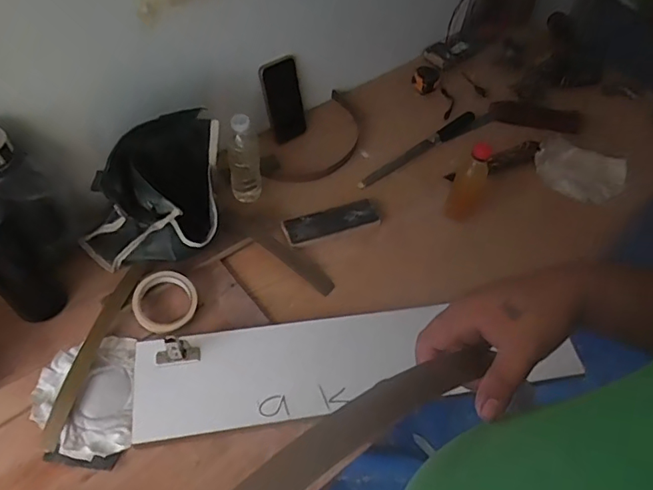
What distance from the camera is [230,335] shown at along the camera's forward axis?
79.3 centimetres

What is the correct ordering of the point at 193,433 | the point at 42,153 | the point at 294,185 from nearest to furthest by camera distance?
the point at 193,433 → the point at 42,153 → the point at 294,185

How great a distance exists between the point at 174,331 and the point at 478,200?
62.4 cm

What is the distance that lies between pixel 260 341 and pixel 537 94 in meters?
0.842

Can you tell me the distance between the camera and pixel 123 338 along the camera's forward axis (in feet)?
2.620

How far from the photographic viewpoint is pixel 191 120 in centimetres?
81.9

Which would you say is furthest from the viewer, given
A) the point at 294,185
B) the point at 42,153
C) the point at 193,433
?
the point at 294,185

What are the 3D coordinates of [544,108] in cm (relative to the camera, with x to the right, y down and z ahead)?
(48.0, -30.0, 114.0)

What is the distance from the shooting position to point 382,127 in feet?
3.958

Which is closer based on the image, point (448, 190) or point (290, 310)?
point (290, 310)

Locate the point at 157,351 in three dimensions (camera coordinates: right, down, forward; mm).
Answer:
(-253, 159, 778)

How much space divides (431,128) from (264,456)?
2.747 feet

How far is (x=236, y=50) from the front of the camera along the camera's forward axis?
106.8 cm

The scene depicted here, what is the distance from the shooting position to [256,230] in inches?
35.74

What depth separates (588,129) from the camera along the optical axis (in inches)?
45.70

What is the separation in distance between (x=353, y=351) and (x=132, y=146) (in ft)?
1.520

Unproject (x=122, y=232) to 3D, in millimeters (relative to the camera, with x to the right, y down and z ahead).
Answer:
(-354, -21, 900)

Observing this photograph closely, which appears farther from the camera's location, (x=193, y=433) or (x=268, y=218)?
(x=268, y=218)

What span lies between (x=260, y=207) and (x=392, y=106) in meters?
0.403

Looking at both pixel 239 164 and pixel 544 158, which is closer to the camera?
pixel 239 164

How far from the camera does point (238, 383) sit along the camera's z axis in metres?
0.756

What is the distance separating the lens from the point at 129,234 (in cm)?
90.1

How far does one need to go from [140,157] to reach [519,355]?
2.148 feet
